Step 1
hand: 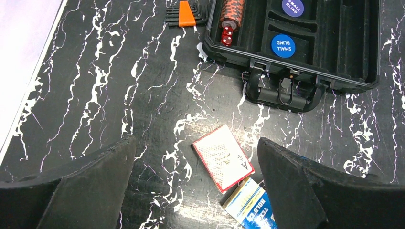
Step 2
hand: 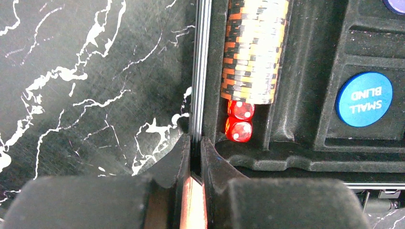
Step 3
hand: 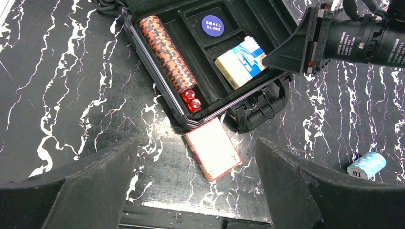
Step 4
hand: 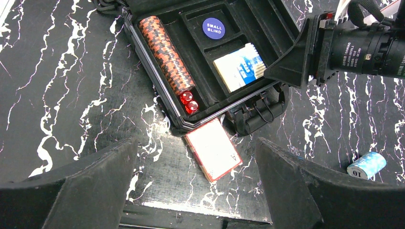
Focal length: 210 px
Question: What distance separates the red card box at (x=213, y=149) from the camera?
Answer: Roughly 34.8 cm.

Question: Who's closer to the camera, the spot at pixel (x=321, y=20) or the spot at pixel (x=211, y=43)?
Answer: The spot at pixel (x=321, y=20).

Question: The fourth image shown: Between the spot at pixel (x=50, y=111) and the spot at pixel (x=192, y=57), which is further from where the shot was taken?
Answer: The spot at pixel (x=192, y=57).

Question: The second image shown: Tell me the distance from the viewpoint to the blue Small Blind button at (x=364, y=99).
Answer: Roughly 17.8 cm.

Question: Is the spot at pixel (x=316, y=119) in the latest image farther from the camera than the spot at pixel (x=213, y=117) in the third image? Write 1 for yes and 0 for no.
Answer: 1

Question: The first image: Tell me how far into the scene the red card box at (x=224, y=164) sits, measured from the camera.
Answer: Roughly 33.0 cm.

